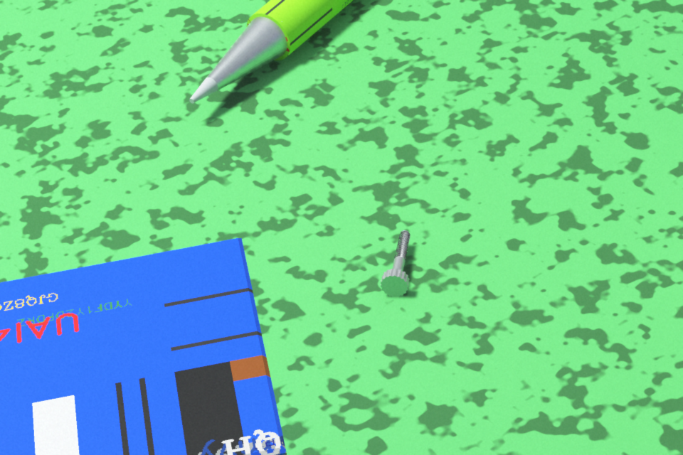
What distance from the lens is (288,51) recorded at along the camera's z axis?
0.596 m

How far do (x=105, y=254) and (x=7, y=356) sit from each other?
0.461ft

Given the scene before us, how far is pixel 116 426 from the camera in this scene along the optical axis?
0.375 metres

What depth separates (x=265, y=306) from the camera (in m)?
0.508

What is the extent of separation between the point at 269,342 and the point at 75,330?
0.105 meters

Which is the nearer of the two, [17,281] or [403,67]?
[17,281]

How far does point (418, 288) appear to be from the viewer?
508 millimetres

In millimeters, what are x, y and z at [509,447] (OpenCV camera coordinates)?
(39, 52, 458)

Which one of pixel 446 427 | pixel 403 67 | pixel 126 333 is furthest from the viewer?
pixel 403 67

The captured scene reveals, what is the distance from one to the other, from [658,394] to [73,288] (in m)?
0.146

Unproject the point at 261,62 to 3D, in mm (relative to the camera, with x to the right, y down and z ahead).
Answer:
(-24, -50, 589)

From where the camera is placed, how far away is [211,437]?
1.211 feet

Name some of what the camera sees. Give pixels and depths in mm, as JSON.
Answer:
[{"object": "bolt", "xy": [396, 274], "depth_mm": 502}]

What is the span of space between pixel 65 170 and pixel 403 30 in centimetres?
11.6

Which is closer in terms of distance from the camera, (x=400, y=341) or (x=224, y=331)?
(x=224, y=331)

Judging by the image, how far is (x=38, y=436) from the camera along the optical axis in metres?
0.374

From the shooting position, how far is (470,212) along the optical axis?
1.741 ft

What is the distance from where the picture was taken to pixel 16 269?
0.533 m
